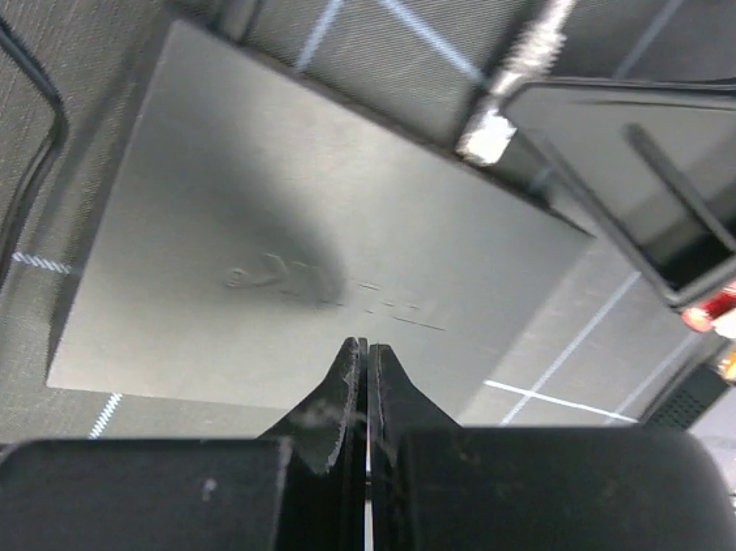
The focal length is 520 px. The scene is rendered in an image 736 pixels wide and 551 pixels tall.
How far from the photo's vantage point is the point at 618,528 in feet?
0.097

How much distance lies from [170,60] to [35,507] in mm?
95

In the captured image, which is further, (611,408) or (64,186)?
(611,408)

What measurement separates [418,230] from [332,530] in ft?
0.365

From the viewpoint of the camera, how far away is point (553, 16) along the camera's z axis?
156 millimetres

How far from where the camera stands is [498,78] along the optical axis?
0.161 meters

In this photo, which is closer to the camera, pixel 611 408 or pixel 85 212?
pixel 85 212

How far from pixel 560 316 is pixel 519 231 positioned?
0.103 meters

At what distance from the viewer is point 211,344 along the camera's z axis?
0.148m

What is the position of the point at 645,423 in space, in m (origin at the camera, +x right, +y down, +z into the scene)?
(0.209, 0.112, 0.376)

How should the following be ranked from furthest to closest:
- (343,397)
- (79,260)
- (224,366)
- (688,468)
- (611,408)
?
(611,408) > (224,366) > (79,260) > (343,397) > (688,468)

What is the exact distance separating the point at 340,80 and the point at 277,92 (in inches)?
1.38

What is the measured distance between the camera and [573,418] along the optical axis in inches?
12.85

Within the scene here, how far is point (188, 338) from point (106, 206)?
0.146 ft

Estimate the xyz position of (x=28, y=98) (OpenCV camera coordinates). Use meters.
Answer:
(-0.078, -0.041, 0.120)

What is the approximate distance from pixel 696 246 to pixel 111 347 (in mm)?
172

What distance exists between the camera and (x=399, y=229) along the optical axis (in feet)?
0.496

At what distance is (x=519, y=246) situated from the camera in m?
0.174

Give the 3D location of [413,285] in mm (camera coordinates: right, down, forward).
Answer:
(15, 3, 166)

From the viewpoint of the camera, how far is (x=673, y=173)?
148 mm

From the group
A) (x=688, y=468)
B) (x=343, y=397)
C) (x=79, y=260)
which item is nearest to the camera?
(x=688, y=468)

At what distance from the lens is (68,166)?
131 mm

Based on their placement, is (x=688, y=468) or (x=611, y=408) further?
(x=611, y=408)
